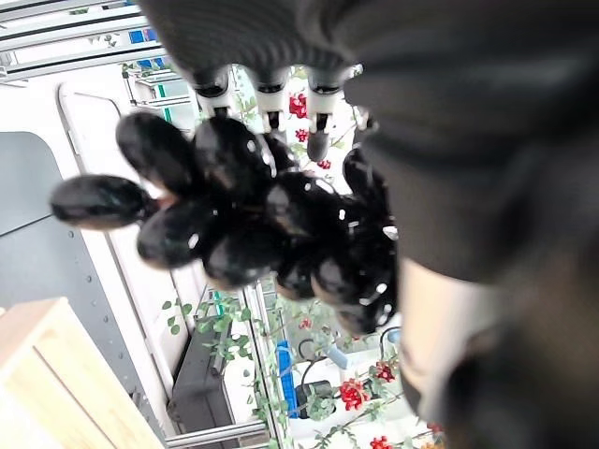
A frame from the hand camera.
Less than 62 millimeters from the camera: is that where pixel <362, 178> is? No
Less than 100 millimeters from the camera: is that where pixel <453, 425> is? Yes
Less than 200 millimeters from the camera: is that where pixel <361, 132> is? Yes
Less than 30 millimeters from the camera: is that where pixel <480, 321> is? No
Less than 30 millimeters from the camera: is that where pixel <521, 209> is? No
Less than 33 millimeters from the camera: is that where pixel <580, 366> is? No
